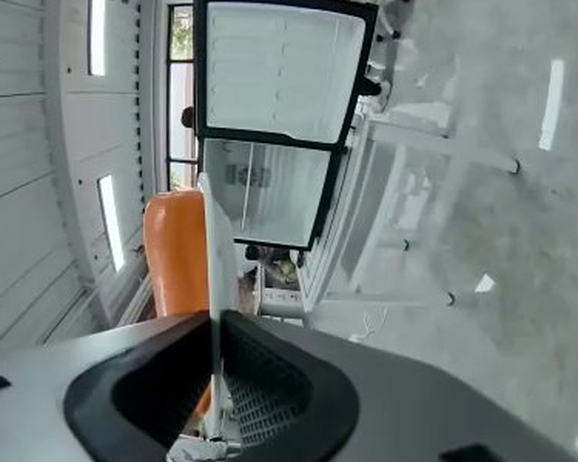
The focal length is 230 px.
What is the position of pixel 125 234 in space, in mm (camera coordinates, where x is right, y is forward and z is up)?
(-2341, 2827, -114)

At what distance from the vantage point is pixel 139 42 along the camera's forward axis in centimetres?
207.5

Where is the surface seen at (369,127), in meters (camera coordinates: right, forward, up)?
(0.236, 0.627, 0.282)

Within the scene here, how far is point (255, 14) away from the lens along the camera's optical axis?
0.402 m

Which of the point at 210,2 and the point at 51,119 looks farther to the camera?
the point at 51,119

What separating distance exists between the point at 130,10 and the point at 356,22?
3290 mm

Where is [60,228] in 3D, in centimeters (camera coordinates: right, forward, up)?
(-206.4, 148.2, -4.6)

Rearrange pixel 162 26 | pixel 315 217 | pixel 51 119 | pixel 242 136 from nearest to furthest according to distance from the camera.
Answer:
1. pixel 242 136
2. pixel 315 217
3. pixel 51 119
4. pixel 162 26

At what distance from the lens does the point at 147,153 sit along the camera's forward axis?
2.905m

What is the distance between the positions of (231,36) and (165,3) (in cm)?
341.1

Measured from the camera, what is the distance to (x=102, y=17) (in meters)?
0.985

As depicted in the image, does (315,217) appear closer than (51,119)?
Yes

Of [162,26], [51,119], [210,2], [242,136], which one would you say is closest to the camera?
[210,2]

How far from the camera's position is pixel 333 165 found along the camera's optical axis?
0.757 metres

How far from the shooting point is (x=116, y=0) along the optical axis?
1348 millimetres

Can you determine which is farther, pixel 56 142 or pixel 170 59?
pixel 170 59

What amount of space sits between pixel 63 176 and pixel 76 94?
0.825 meters

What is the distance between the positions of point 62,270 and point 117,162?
4.939 feet

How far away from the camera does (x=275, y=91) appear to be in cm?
54.4

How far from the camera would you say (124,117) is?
222.6cm

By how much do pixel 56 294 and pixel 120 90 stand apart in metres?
2.501

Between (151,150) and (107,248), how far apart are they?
161.3 cm

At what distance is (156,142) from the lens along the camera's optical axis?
9.705ft
